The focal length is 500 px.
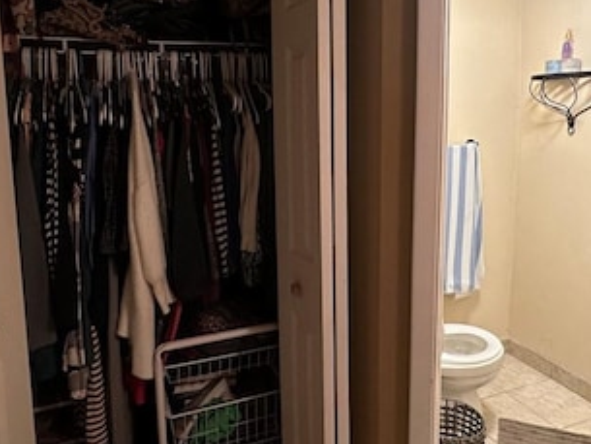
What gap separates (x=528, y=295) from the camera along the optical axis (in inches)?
112

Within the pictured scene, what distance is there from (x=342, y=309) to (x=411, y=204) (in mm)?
359

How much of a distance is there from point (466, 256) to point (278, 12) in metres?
1.75

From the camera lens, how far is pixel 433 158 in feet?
3.97

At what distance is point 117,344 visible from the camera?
1.69 m

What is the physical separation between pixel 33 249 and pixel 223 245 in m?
0.57

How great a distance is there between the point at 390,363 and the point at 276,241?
0.56 meters

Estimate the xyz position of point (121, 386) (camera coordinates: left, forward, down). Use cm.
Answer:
(58, 175, 54)

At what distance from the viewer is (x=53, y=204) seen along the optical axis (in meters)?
1.51

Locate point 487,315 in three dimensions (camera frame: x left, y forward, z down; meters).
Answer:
(-1.13, 2.95, 0.52)

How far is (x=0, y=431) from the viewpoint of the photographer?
133 cm

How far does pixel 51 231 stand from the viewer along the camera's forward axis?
60.1 inches

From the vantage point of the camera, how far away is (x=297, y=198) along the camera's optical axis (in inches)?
57.7

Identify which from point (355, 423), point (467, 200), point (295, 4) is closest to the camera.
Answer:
point (295, 4)

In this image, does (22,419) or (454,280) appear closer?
(22,419)

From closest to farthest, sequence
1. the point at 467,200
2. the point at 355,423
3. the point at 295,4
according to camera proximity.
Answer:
the point at 295,4 < the point at 355,423 < the point at 467,200

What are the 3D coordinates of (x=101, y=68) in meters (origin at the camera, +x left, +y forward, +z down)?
(0.62, 1.58, -0.50)

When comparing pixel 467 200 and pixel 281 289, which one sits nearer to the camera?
pixel 281 289

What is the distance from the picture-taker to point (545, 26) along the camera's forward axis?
8.08 ft

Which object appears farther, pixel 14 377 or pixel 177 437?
pixel 177 437

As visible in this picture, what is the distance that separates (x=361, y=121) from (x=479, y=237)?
5.18 feet

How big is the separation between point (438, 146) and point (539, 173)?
5.66ft

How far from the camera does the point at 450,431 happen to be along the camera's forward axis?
82.2 inches
